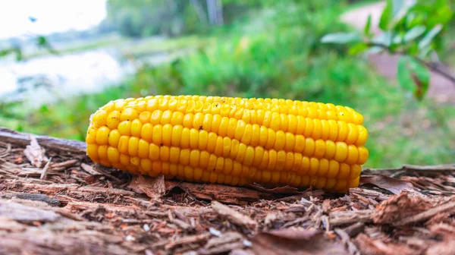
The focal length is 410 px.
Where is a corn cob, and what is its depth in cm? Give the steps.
Pixel: (231, 141)
Edge pixels: (88, 132), (365, 148)
Span in the image = √((365 - 88)² + (148 - 132)²) = 277 px
Physical span ≈ 16.5 cm
Distance from the camera = focal length × physical span / span in the image = 410 × 16.5 / 277 = 24.4 cm
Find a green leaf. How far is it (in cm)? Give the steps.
Pixel: (340, 38)
Edge pixels: (321, 39), (361, 37)
Span in the image = √((361 - 321)² + (39 - 37)²) = 40 px
Physical span ≈ 3.4 cm
Distance from the camera = focal length × physical span / span in the image = 410 × 3.4 / 40 = 34.9 cm
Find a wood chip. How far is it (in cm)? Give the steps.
Pixel: (233, 215)
Edge pixels: (211, 203), (256, 227)
Span in the image = √((256 - 211)² + (227 - 203)²) = 51 px
Physical span ≈ 2.4 cm
Distance from the camera = focal length × physical span / span in the image = 410 × 2.4 / 51 = 19.3 cm
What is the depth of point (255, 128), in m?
0.239
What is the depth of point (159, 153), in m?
0.243
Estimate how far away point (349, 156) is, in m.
0.243
